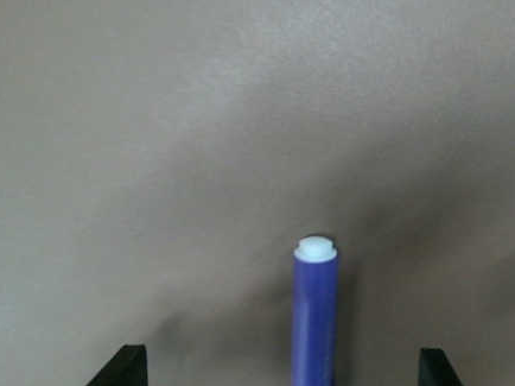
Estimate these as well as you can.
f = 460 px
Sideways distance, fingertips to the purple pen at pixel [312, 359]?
It comes to 1.0 cm to the right.

